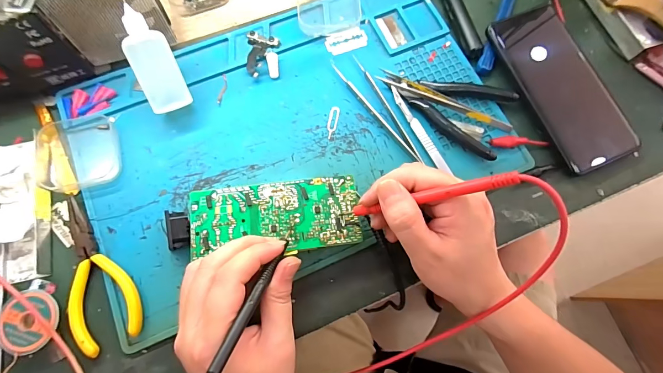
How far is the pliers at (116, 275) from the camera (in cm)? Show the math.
Opposite edges: (84, 211), (84, 354)
Actual span across the line of sight ≈ 11.6 cm
Span in pixels = 354 − 211 = 143 px
Focal length ≈ 350 px
Distance from the camera = focal length × actual span / span in pixels = 350 × 11.6 / 143 = 28.4 cm
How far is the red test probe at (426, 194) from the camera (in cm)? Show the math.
Opposite edges: (352, 211), (519, 177)
Actual span across the line of sight ≈ 11.6 cm
Span in pixels = √((519 − 352)² + (211 − 177)²) = 170 px
Distance from the camera = focal length × actual span / span in pixels = 350 × 11.6 / 170 = 23.9 cm
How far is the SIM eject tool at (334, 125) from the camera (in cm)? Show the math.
Opposite edges: (336, 106), (329, 139)
Actual span across the line of sight ≈ 3.2 cm
Span in pixels = √((336 − 329)² + (139 − 106)²) = 34 px
Distance from the camera = focal length × actual span / span in pixels = 350 × 3.2 / 34 = 32.9 cm
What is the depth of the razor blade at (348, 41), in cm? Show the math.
Opposite edges: (325, 47), (366, 35)
Actual span across the line of sight ≈ 4.3 cm
Span in pixels = √((366 − 325)² + (47 − 35)²) = 43 px
Distance from the camera = focal length × actual span / span in pixels = 350 × 4.3 / 43 = 35.0 cm
